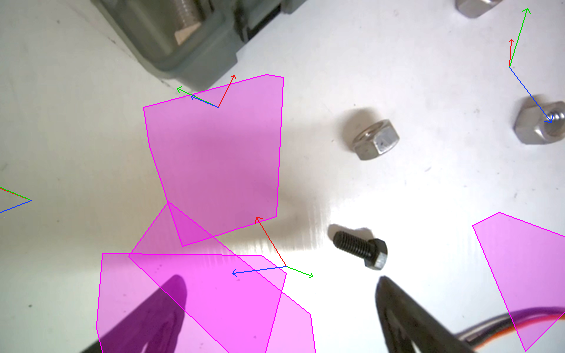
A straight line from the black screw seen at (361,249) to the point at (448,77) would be 12 cm long.
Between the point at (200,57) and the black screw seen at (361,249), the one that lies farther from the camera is the black screw seen at (361,249).
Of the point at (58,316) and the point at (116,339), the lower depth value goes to the point at (116,339).
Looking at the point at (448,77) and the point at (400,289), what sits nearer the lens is the point at (400,289).
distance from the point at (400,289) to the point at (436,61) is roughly 13 cm
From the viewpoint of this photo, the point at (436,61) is 12 cm away.
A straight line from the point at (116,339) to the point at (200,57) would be 9 cm long.
